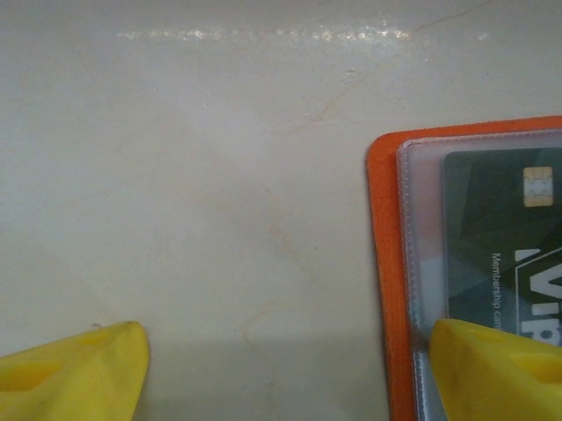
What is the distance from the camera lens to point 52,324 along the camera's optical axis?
0.093 m

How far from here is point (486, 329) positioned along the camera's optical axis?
0.083m

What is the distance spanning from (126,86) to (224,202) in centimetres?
4.2

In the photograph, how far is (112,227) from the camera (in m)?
0.094

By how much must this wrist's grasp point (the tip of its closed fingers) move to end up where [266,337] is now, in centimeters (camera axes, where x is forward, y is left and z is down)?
(0.4, 0.6, 0.1)

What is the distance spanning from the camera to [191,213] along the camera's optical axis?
0.096m

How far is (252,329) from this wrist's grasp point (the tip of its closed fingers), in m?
0.010

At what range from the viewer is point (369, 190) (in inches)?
3.92

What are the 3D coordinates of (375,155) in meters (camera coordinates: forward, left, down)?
(0.099, -0.027, -0.016)

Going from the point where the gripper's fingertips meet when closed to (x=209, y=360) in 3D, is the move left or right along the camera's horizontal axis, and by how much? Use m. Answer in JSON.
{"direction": "left", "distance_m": 0.022}

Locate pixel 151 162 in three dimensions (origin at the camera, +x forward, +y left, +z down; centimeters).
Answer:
(9.5, 3.6, -1.3)

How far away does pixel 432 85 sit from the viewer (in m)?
0.102

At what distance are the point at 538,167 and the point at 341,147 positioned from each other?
55 mm

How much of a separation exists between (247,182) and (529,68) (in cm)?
9.3

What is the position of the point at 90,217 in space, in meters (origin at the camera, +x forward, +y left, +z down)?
(0.094, 0.052, 0.002)

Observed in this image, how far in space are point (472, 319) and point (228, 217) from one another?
7.4 centimetres

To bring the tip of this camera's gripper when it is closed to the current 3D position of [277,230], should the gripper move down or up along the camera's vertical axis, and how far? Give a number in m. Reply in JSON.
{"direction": "up", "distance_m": 0.029}

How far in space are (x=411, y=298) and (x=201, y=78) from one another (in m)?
0.086

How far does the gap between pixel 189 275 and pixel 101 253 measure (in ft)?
0.081

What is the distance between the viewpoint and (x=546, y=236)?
95 millimetres

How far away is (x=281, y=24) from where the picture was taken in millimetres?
98

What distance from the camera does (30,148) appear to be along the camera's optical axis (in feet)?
0.304
